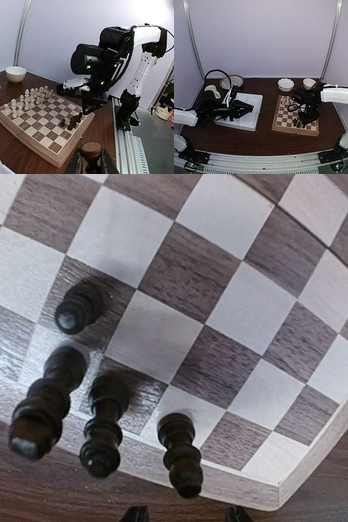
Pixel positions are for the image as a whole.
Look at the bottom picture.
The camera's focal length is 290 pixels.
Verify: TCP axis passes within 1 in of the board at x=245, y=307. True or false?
False

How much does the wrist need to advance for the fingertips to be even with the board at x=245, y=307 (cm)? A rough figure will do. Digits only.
5

